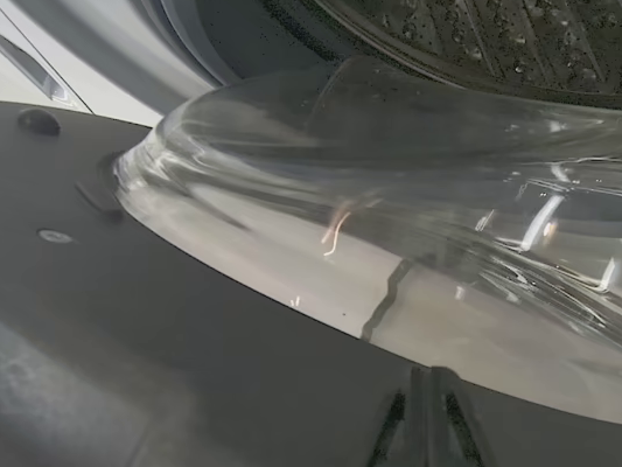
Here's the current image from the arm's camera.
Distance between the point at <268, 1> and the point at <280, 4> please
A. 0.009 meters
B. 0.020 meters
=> A
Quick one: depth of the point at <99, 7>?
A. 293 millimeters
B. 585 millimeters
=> A
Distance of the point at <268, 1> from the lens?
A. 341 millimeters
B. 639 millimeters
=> A
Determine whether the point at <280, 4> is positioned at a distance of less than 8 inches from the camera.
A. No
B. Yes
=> A
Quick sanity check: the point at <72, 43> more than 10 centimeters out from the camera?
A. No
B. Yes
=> B
